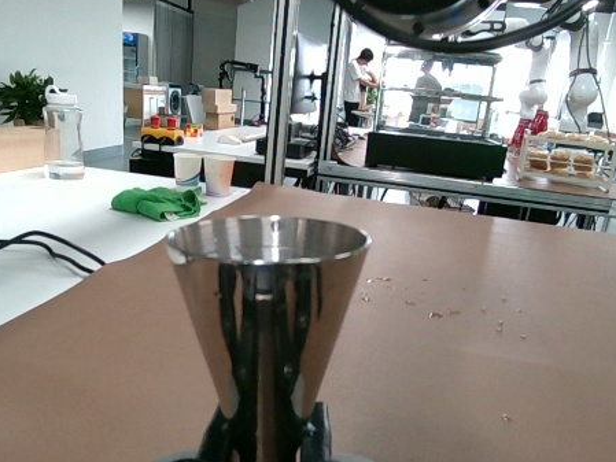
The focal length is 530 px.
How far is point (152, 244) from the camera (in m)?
0.839
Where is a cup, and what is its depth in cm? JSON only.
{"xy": [220, 167], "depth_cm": 123.5}
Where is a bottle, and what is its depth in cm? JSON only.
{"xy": [63, 144], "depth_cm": 126.2}
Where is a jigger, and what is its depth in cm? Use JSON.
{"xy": [268, 281], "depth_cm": 11.9}
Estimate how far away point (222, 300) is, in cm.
12.3
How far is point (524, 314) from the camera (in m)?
0.679
